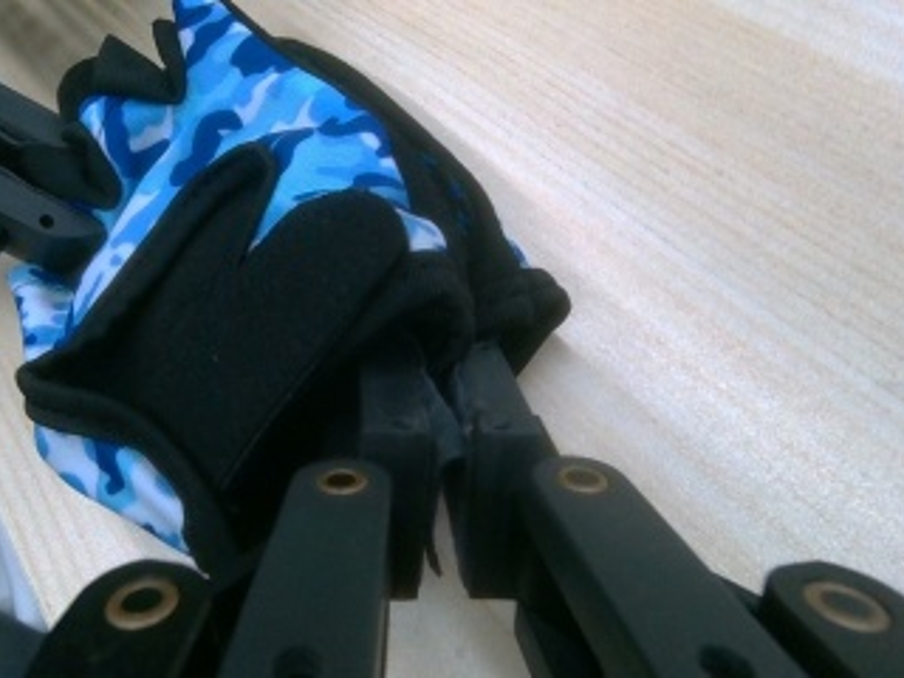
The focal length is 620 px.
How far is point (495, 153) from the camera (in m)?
0.14
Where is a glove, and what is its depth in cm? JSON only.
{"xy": [306, 241], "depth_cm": 8.8}
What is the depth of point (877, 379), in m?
0.10
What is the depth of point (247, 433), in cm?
8.4
